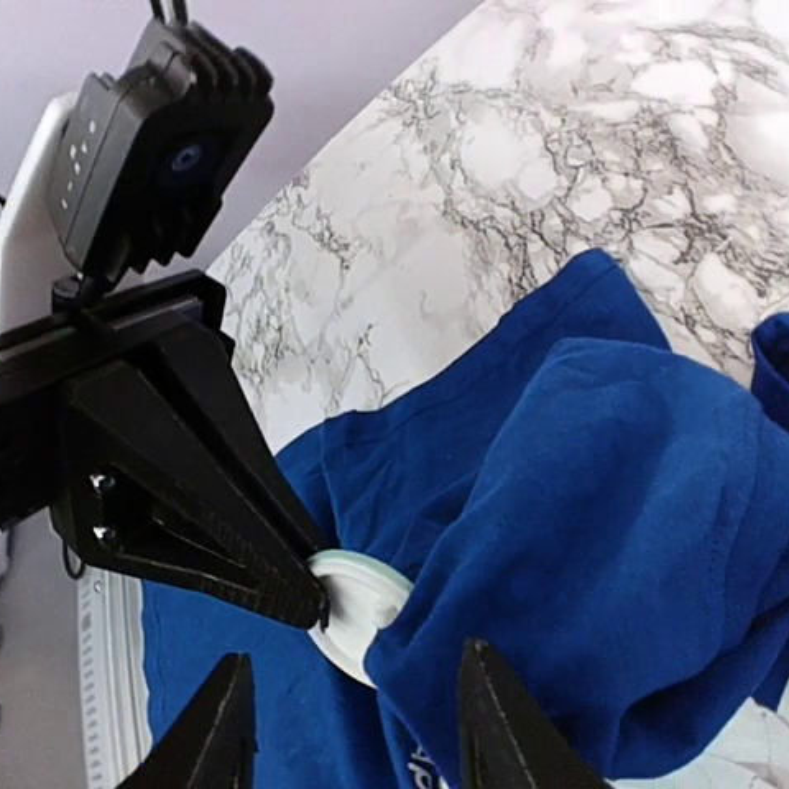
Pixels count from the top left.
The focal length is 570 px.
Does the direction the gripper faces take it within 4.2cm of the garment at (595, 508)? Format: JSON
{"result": false}
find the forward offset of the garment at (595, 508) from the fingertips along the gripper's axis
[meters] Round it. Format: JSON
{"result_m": 0.03}
